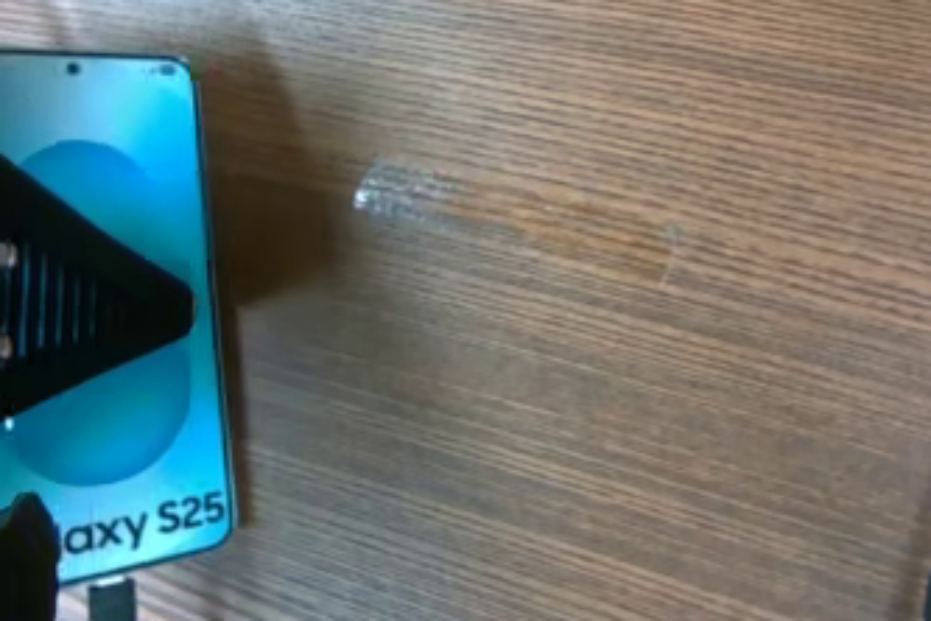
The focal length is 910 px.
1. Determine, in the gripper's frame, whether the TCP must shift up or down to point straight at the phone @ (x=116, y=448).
Down
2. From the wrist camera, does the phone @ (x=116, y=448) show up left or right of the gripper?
Left
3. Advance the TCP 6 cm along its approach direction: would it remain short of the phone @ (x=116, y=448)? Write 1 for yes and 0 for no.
1
